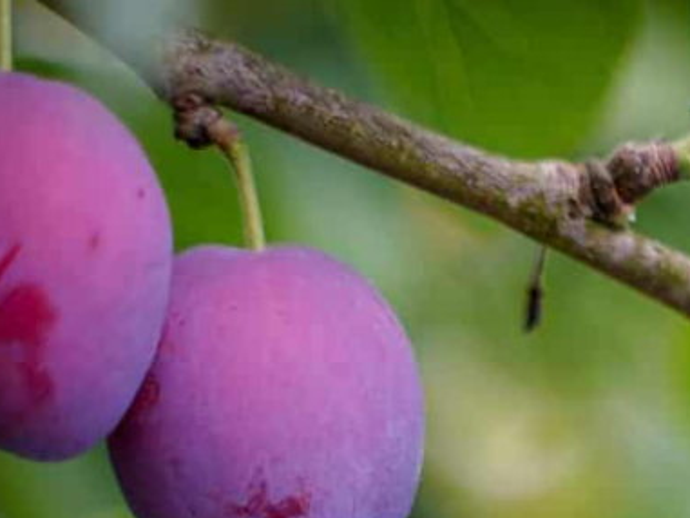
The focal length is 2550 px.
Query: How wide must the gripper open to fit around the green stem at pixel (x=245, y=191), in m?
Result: My estimate is 0.002m.
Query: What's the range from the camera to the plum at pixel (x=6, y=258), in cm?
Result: Its depth is about 25.4cm.
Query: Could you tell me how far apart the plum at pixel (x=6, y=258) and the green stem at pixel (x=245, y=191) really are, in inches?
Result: 1.4in or so.
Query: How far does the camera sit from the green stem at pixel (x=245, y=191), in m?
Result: 0.283m.
